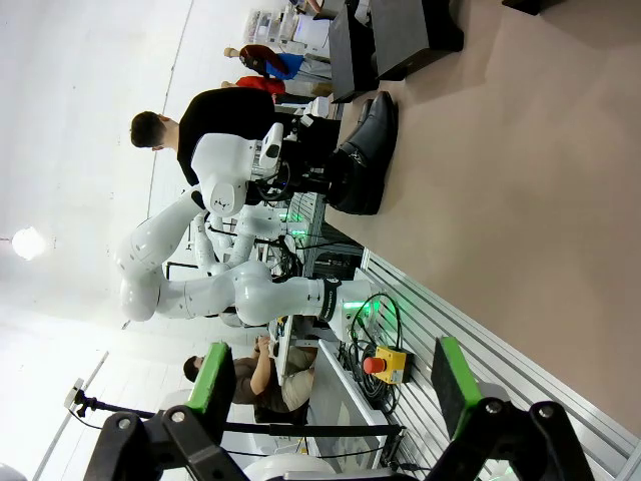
Next: the stand seen at (x=401, y=41) or the surface at (x=540, y=174), which is closer to the camera? Answer: surface at (x=540, y=174)
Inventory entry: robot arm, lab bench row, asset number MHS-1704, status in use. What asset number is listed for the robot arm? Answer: MHS-1704
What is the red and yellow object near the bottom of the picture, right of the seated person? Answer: It looks like an emergency stop button, with a red knob on a yellow box.
camera-to-surface at (x=537, y=179) minus camera-to-surface at (x=573, y=296)? I need it in centimeters. Answer: 6.2
I want to know how far the surface at (x=525, y=135) is from the camera. I need it in centimeters. Answer: 34.7
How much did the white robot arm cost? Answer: Can't tell from the photo.
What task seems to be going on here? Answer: Working with robot arms, though the exact task isn't clear.
The surface at (x=27, y=285) or the shoes seen at (x=361, y=161), which one's closer? Answer: shoes seen at (x=361, y=161)
